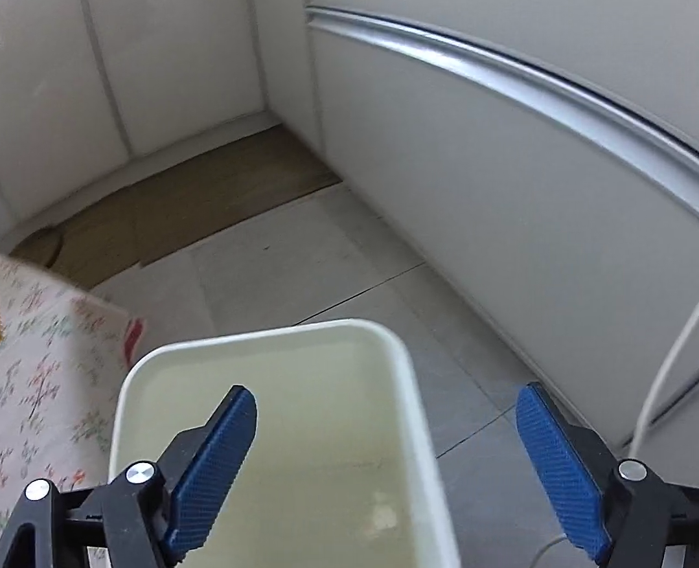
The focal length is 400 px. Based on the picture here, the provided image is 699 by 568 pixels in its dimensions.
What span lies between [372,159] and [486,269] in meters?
0.269

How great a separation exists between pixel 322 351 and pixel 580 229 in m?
0.238

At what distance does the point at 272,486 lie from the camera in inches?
15.08

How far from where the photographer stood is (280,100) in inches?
36.36

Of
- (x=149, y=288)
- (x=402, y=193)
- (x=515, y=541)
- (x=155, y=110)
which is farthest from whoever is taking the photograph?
(x=155, y=110)

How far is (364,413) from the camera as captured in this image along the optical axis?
348mm

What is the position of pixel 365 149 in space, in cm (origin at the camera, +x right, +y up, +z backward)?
(2.3, 21.5, -61.8)

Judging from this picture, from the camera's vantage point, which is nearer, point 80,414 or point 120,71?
point 80,414

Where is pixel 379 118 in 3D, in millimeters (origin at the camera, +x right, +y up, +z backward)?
(39, 234, -529)

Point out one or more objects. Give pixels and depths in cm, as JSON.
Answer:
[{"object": "bin", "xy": [136, 397], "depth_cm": 27.6}, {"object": "counter", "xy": [45, 339], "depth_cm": 32.1}, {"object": "tiled floor", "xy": [298, 274], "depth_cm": 70.9}]

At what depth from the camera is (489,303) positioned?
48.4 cm

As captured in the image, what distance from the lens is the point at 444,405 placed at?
51.6cm

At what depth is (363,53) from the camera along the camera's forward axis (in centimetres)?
48.6

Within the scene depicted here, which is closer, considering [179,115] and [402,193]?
[402,193]

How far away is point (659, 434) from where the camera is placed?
0.275m

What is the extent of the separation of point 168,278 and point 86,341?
40.3 cm

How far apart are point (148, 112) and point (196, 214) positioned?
33.2 cm

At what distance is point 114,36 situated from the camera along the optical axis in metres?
0.695
